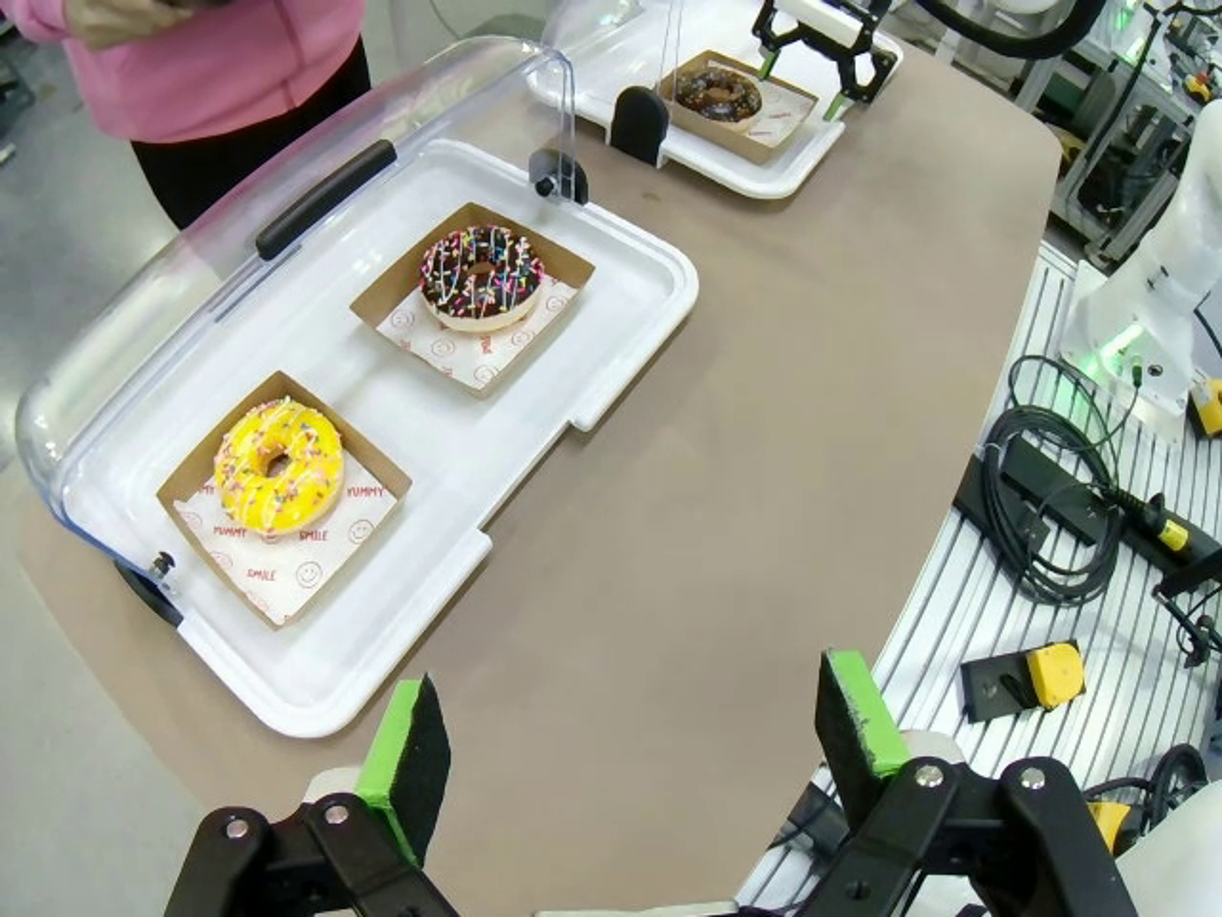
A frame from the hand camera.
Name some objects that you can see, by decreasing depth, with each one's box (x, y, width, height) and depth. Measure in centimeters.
1. white plastic tray: [561, 0, 342, 199], 68.3 cm
2. brown cardboard tray: [657, 50, 160, 114], 64.4 cm
3. chocolate sprinkle donut: [676, 67, 86, 55], 63.9 cm
4. brown cardboard tray: [349, 203, 245, 194], 50.2 cm
5. chocolate sprinkle donut: [420, 225, 124, 94], 49.3 cm
6. clear plastic lid: [17, 38, 560, 531], 48.0 cm
7. white plastic tray: [65, 141, 632, 596], 46.7 cm
8. yellow frosted donut: [214, 397, 130, 138], 43.0 cm
9. brown cardboard tray: [157, 371, 254, 256], 42.0 cm

